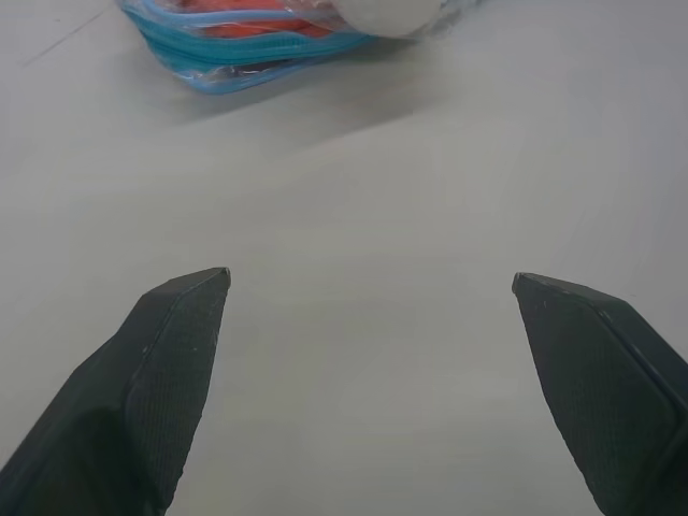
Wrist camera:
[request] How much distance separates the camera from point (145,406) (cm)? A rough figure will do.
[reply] 6 centimeters.
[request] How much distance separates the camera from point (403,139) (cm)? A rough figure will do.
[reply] 18 centimeters.
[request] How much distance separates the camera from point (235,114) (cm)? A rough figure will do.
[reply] 20 centimeters.
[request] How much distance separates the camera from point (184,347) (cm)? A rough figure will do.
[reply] 7 centimeters.
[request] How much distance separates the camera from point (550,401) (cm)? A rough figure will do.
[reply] 8 centimeters.
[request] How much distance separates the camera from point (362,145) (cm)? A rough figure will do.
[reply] 18 centimeters.
